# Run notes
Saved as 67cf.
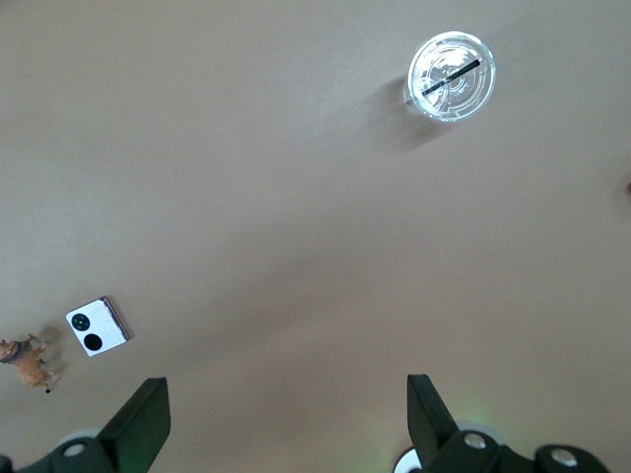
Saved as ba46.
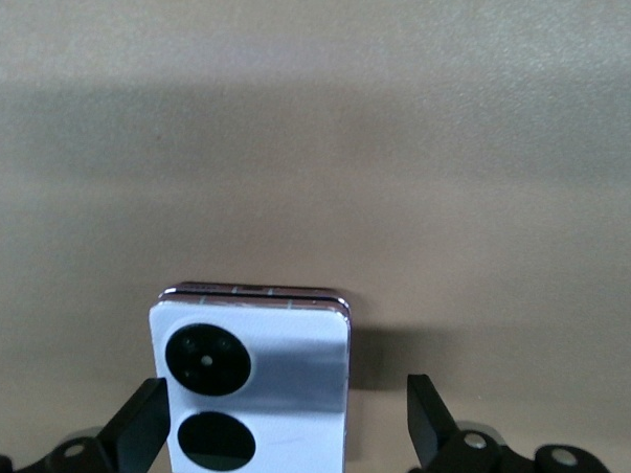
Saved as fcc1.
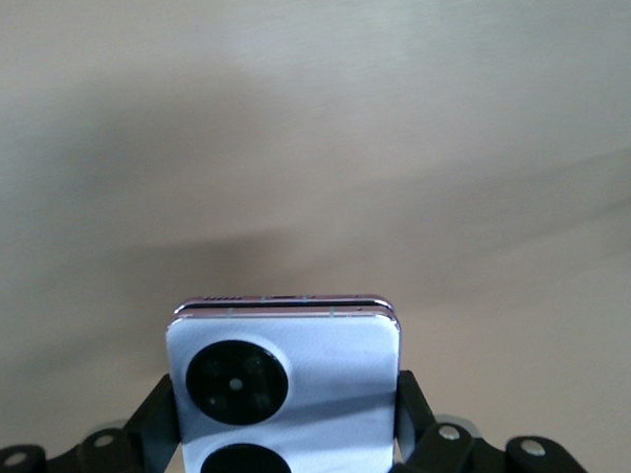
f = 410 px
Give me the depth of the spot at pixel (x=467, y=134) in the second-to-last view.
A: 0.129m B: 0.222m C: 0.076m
A: 0.129m

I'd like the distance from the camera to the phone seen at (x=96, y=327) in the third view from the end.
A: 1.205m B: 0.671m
B: 0.671m

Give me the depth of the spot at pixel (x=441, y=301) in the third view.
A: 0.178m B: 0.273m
B: 0.273m

